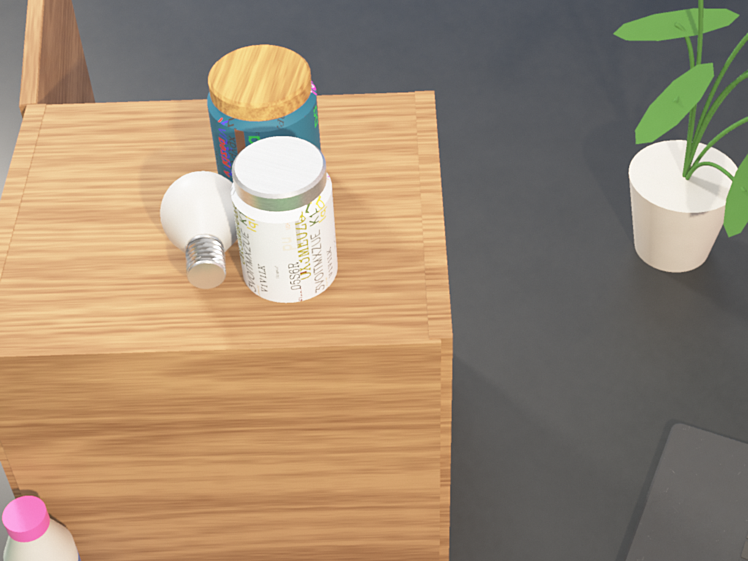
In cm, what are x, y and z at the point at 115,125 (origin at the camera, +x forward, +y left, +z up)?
(98.9, 19.7, 11.8)

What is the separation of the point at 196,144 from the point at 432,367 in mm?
265

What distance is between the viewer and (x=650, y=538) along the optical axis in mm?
1039

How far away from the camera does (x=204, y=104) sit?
1003 mm

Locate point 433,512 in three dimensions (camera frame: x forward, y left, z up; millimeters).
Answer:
(959, -44, -171)

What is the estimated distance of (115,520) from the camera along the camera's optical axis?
96.1 cm

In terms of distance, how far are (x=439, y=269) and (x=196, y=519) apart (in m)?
0.270

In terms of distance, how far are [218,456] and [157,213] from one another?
0.176 m

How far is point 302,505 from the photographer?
0.950m

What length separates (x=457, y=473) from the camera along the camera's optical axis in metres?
1.104

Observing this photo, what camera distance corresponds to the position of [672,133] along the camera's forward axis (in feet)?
4.623

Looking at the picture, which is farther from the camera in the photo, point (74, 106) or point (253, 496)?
point (74, 106)

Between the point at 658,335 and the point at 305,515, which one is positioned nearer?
the point at 305,515

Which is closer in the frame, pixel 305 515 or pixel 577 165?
pixel 305 515

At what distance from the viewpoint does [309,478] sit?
3.039 feet

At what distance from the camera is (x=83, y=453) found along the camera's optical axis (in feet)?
2.960

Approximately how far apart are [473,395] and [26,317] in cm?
45.1
